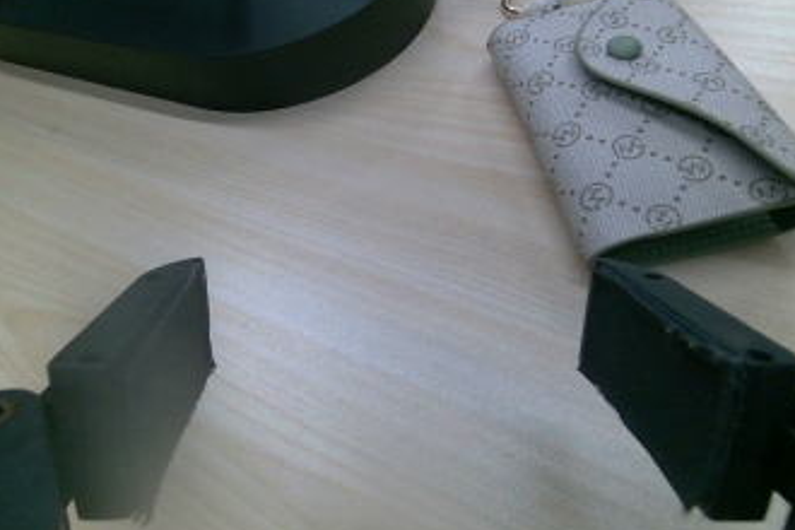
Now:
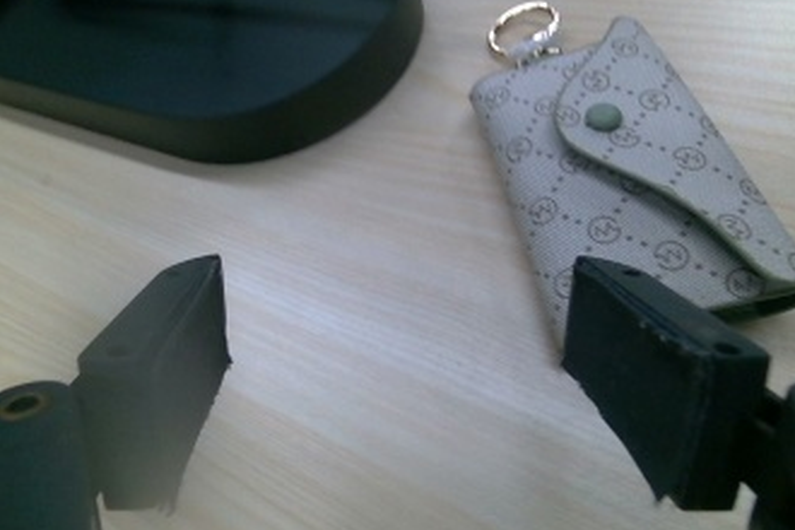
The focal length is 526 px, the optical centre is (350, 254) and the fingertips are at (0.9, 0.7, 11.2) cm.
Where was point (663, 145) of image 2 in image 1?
[683, 71]
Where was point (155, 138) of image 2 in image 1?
[167, 86]
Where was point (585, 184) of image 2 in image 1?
[608, 108]
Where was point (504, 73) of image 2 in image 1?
[523, 19]
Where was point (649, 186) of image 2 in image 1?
[672, 105]
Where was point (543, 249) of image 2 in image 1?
[567, 168]
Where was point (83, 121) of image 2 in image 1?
[94, 73]
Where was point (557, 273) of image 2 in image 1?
[583, 188]
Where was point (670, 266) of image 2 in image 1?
[695, 177]
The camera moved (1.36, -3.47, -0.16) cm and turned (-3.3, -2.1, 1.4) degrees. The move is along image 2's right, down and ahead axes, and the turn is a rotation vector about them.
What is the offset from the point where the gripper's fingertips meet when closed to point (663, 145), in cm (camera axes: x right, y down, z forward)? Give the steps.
Match in image 1: (683, 71)
Lens distortion: small
With the camera's turn undone = (683, 71) rotated by (3.3, 2.1, -1.4) degrees = (714, 22)
Disparity in y = 22 - 145 = -123 px
Pixels from centre = 22 - 254 = -232 px
Depth = (focal length * move down - pixels from centre * move ahead) / disparity = (526 * (-3.47) - (-232) * (-0.16)) / (-123) = (-1825.22 - 37.12) / (-123) = -1862.34 / (-123) = 15.1 cm
Right of the camera = (x - centre x) * depth / focal length = (663 - 350) * 15.1 / 526 = 9.0 cm
Down from the camera = (y - centre y) * depth / focal length = (145 - 254) * 15.1 / 526 = -3.1 cm
Offset = (right, down, depth) - fingertips = (9.0, -3.1, 15.1) - (0.9, 0.7, 11.2) = (8.1, -3.8, 3.9) cm
If I closed now, would that point be between the fingertips? no
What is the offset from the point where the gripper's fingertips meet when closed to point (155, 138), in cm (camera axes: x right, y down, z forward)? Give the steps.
Match in image 1: (167, 86)
Lens distortion: small
With the camera's turn undone = (167, 86) rotated by (3.3, 2.1, -1.4) degrees = (181, 59)
Disparity in y = 59 - 138 = -79 px
Pixels from centre = 59 - 254 = -195 px
Depth = (focal length * move down - pixels from centre * move ahead) / disparity = (526 * (-3.47) - (-195) * (-0.16)) / (-79) = (-1825.22 - 31.2) / (-79) = -1856.42 / (-79) = 23.5 cm
Right of the camera = (x - centre x) * depth / focal length = (155 - 350) * 23.5 / 526 = -8.7 cm
Down from the camera = (y - centre y) * depth / focal length = (138 - 254) * 23.5 / 526 = -5.2 cm
Offset = (right, down, depth) - fingertips = (-8.7, -5.2, 23.5) - (0.9, 0.7, 11.2) = (-9.6, -5.9, 12.3) cm
If I closed now, would that point be between the fingertips? no
